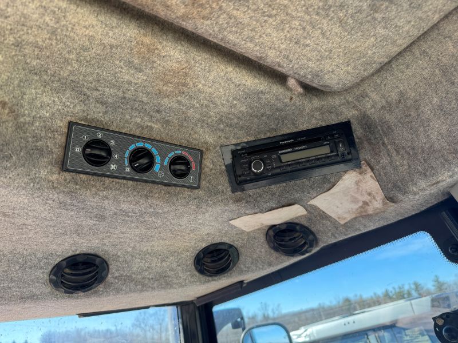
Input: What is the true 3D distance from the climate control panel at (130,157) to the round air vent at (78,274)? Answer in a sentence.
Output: The climate control panel at (130,157) and the round air vent at (78,274) sit about 29.0 centimeters from each other.
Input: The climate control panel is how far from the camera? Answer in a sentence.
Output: Measured from the camera, the climate control panel is 75.1 centimeters away.
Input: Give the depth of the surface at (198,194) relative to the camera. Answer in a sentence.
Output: The distance between the lens and the surface at (198,194) is 83.1 centimeters.
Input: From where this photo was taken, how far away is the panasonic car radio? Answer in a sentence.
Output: The depth of the panasonic car radio is 80.9 centimeters.
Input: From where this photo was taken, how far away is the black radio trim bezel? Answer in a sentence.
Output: The camera's distance to the black radio trim bezel comes out to 81.3 centimeters.
